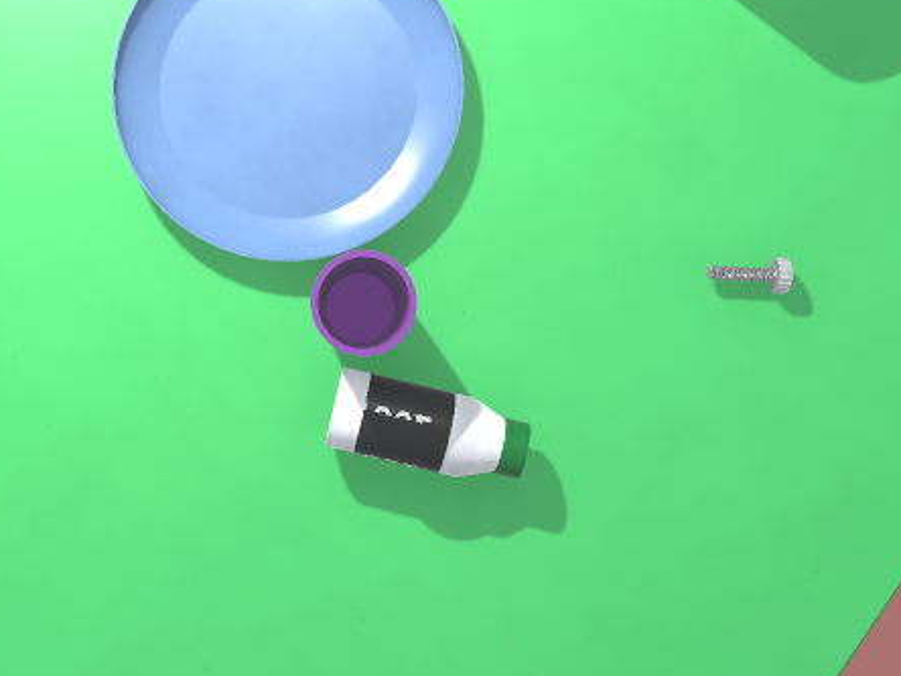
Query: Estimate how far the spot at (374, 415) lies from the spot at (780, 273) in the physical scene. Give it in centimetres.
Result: Approx. 23cm
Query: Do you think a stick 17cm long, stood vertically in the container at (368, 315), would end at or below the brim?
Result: No
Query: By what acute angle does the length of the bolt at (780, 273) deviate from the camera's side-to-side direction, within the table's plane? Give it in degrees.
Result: Approx. 2 deg
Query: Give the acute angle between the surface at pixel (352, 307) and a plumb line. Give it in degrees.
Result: Approx. 90 deg
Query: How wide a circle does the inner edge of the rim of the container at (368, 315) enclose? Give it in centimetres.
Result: Approx. 4cm
